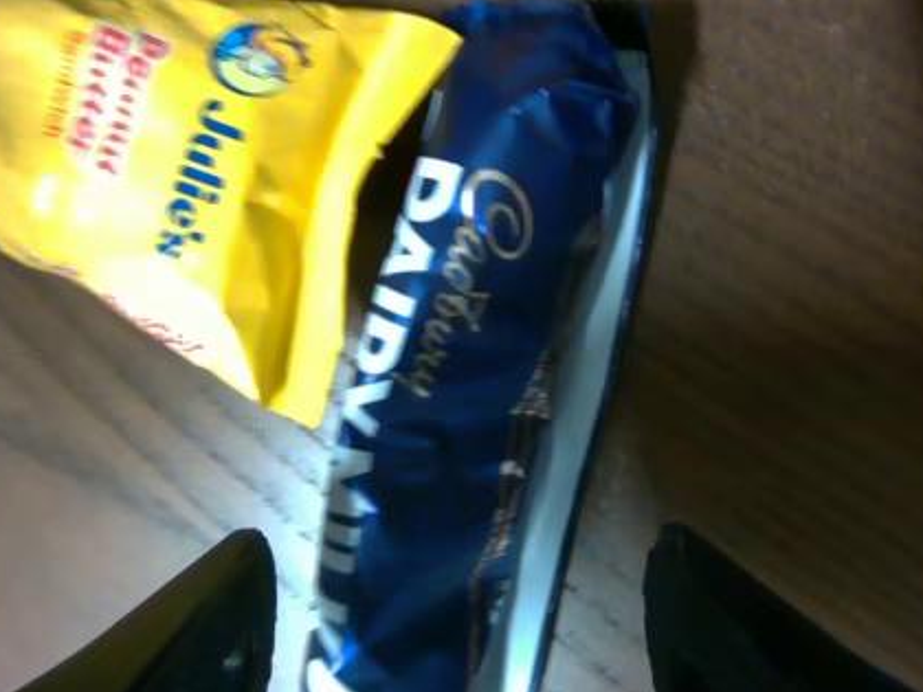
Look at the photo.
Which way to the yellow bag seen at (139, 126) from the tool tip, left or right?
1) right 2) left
2)
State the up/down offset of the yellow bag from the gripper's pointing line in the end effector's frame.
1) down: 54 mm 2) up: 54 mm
2)
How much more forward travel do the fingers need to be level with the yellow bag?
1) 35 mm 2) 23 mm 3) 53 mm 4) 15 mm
1)
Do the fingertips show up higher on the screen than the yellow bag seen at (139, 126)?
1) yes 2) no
2)
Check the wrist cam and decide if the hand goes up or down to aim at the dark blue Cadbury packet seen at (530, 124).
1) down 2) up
2)
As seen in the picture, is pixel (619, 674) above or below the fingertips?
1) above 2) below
2)
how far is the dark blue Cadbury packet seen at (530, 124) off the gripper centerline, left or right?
right: 10 mm
